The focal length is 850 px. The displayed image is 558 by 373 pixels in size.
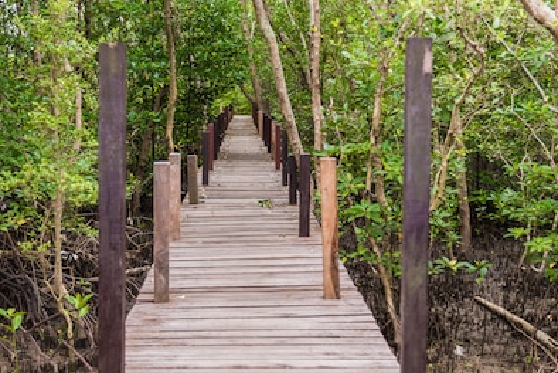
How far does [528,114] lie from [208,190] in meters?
4.48

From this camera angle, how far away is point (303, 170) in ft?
26.1

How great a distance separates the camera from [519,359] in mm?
8944

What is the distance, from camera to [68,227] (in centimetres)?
844

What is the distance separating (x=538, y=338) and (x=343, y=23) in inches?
259

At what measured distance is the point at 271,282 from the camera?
6089mm

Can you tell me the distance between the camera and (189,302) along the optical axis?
18.4ft

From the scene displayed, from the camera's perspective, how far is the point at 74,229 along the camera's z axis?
839 centimetres

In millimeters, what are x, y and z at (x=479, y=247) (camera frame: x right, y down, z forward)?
(3371, 1025, 14463)

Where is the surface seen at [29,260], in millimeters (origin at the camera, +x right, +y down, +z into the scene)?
(-2662, 785, 8945)

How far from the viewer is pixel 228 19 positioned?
14.1 m

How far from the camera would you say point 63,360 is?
906 cm

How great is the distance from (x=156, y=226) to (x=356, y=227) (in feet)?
11.9

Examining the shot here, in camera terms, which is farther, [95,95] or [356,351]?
[95,95]

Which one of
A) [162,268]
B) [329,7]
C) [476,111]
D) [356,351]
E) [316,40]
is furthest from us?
[329,7]

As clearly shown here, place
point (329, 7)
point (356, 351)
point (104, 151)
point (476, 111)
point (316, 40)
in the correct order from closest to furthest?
point (104, 151), point (356, 351), point (476, 111), point (316, 40), point (329, 7)

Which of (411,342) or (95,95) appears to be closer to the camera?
(411,342)

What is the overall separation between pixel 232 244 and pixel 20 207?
2.56 meters

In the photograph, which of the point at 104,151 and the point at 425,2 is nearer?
the point at 104,151

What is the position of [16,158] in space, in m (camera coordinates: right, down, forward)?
(-2.53, -0.27, 8.06)

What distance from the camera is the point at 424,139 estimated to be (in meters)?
3.12

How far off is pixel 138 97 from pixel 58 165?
6.11m

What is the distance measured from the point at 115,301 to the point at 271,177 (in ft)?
30.1
